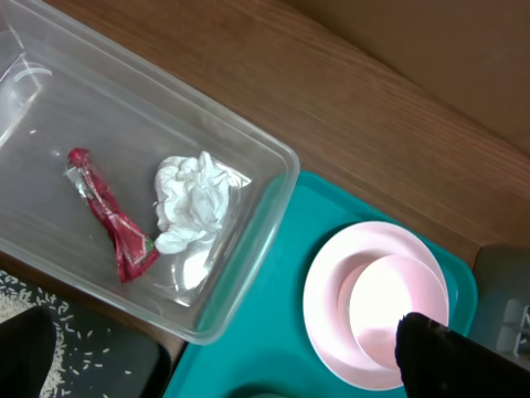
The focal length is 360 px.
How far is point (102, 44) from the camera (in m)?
0.302
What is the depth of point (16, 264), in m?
0.355
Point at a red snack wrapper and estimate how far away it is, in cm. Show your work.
Position in the image: (136, 253)
Edges: (78, 148), (143, 273)
Size in the image = sqrt((143 - 78)^2 + (273 - 148)^2) = 141 px
Actual size ≈ 13.4 cm
Depth = focal length * actual size / size in the image = 360 * 13.4 / 141 = 34.2 cm
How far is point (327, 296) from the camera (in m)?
0.403
